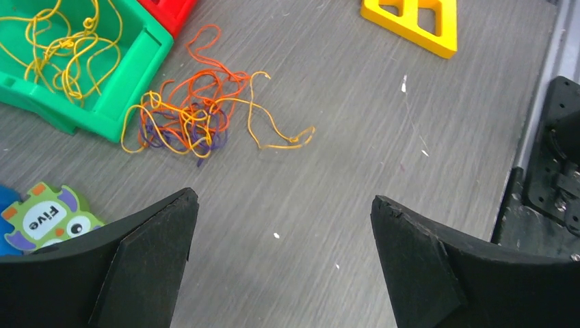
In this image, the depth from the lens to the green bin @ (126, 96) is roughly 25.7cm.
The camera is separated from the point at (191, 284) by 24.7cm.
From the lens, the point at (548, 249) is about 30.4cm away.
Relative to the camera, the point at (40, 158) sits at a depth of 26.3cm.
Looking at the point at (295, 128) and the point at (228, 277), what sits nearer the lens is the point at (228, 277).
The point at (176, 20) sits 29.4cm from the camera.
